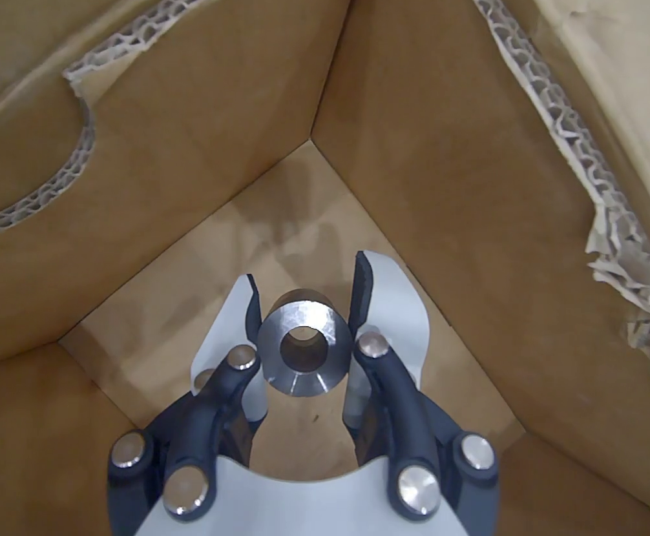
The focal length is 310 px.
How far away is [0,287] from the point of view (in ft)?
0.321

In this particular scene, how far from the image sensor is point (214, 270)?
0.689ft

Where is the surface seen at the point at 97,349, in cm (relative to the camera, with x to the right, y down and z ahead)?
(-15.0, 5.5, 19.9)

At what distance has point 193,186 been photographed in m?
0.147

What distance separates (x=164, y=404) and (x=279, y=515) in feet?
0.625

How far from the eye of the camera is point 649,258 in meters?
0.083

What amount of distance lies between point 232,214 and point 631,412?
23.4 cm

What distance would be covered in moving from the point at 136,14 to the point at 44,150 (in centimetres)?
3.9

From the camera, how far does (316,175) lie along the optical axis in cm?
21.8

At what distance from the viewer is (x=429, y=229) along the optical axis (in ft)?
0.561

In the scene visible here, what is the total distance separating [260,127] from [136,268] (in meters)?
0.122

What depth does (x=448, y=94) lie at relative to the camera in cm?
9.7

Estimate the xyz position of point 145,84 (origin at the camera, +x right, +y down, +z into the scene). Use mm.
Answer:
(-44, -44, 72)

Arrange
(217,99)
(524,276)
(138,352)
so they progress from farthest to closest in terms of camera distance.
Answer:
(138,352) → (524,276) → (217,99)

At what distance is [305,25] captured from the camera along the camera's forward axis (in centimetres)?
9.6

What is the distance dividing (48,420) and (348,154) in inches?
8.51

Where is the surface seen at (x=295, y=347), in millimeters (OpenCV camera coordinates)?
(-12, 30, 114)

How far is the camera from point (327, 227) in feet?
0.724

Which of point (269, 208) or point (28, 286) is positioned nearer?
point (28, 286)

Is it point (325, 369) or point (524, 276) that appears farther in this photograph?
point (524, 276)

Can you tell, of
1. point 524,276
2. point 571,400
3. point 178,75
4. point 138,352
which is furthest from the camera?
point 138,352

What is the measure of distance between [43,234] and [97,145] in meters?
0.038
